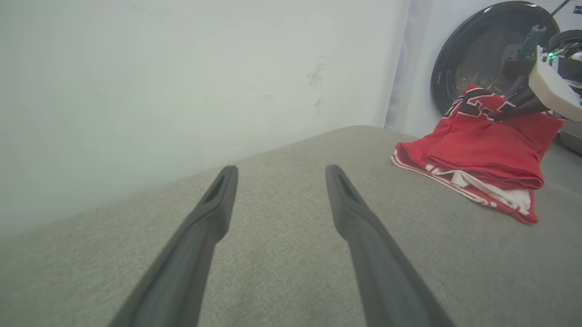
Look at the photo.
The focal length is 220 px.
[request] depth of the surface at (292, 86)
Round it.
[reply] 0.68 m, roughly.
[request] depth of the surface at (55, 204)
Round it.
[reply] 0.40 m, roughly.
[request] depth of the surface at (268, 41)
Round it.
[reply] 0.58 m, roughly.
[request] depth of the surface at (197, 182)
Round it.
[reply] 0.35 m, roughly.
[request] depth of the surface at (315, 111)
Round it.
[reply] 0.79 m, roughly.
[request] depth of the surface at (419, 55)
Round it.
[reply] 0.98 m, roughly.
